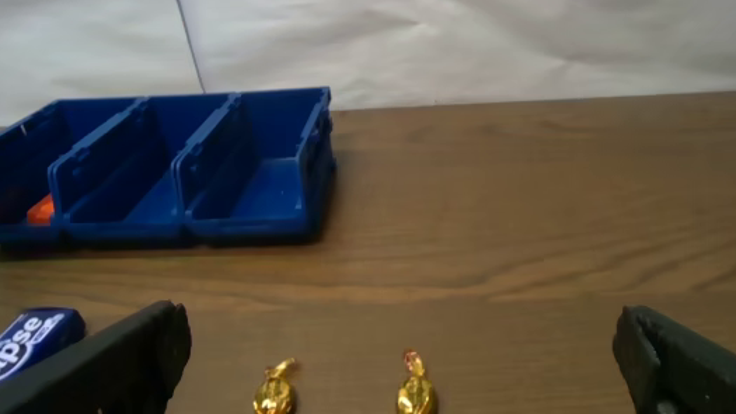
In the photo, the rigid blue plastic tray seen at x=187, y=167 is found to the left of the gripper.
To reach the blue pack seen at x=46, y=329, the hand has to go left.
The TCP, moving up or down in the tool frame to center on the blue pack seen at x=46, y=329, needs to go 0.15 m down.
